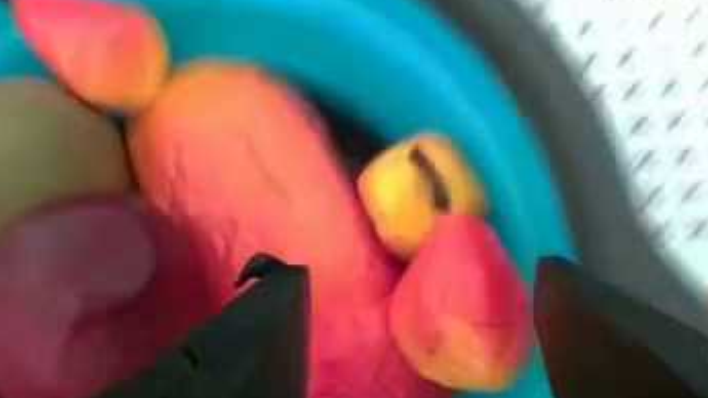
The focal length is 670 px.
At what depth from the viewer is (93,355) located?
0.412ft

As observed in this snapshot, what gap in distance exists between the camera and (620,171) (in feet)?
0.40

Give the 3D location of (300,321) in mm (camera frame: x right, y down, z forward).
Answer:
(-7, 17, 93)

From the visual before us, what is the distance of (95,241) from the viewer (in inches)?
5.07

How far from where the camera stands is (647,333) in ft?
0.25

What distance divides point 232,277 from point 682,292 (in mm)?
93

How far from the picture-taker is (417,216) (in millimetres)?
144

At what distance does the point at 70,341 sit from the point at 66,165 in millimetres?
49

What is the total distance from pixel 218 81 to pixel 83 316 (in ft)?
0.23

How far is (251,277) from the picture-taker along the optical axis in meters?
0.15

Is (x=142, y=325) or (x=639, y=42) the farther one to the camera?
(x=639, y=42)

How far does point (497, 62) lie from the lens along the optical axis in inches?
5.43

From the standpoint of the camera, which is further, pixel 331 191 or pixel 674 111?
pixel 674 111

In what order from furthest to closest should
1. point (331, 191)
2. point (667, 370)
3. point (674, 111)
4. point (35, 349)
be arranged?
point (674, 111)
point (331, 191)
point (35, 349)
point (667, 370)

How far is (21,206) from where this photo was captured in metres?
0.15

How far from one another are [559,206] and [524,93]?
0.02 metres

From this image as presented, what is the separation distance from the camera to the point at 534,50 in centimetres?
12.9

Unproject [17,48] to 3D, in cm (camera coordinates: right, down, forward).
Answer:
(-8.7, -3.9, 16.9)

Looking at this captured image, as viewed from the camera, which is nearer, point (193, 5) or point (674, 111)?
point (193, 5)

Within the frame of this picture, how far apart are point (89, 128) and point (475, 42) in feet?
0.31

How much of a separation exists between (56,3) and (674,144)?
178mm

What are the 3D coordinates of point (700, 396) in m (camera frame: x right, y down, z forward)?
(0.033, 0.019, 0.064)

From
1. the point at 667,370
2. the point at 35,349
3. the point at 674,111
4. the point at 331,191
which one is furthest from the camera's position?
the point at 674,111
